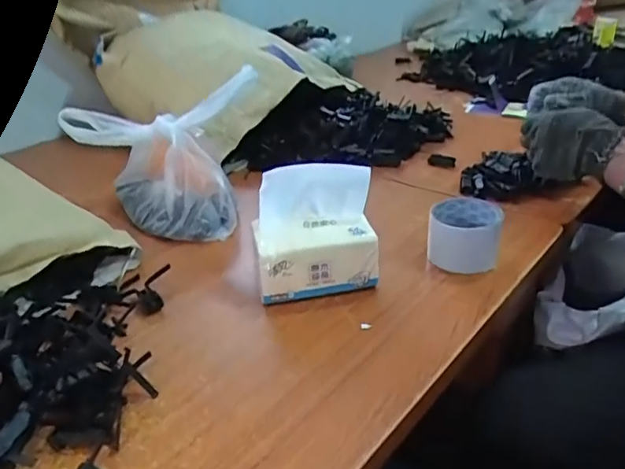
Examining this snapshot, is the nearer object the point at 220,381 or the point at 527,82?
the point at 220,381

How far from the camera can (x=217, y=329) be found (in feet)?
1.807

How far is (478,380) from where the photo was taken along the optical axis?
62.8cm

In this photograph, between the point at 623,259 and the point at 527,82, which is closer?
the point at 623,259

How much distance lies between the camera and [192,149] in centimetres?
71.5

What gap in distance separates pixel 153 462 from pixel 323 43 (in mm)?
1139

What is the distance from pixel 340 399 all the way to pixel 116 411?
19.3cm

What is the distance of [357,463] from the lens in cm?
40.2

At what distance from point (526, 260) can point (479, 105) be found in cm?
66.2

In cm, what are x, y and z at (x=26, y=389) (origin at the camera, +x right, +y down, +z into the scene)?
(-25.4, 13.7, 46.7)

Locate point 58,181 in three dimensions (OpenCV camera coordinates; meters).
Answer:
(-0.443, -0.093, 0.919)

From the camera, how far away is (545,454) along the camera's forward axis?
0.626 meters

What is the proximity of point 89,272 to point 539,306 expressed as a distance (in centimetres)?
59.8

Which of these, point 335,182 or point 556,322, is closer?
point 335,182

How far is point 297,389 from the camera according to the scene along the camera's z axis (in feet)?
1.560

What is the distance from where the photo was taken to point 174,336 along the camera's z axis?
550 millimetres

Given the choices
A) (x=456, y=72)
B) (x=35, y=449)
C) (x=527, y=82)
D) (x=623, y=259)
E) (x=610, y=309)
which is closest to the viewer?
(x=35, y=449)

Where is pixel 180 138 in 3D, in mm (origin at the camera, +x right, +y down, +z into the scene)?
(-179, -130, 715)

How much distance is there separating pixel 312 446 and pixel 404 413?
0.082m

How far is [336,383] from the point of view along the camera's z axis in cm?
48.5

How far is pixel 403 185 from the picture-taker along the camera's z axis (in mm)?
847

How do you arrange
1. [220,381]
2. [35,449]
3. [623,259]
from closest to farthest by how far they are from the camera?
[35,449]
[220,381]
[623,259]

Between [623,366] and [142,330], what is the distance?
1.743 feet
